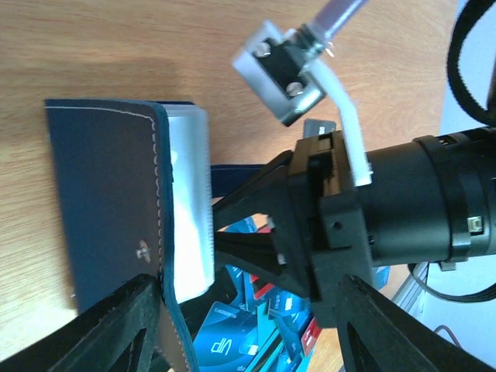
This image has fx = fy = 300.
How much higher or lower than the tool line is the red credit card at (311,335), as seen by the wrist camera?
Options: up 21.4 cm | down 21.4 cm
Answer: down 21.4 cm
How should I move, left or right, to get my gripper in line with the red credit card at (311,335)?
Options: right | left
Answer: right
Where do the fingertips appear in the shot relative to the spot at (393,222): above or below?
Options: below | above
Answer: below
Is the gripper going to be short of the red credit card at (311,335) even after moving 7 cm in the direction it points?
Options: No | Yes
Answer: Yes
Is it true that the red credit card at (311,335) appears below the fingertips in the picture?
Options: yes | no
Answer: yes
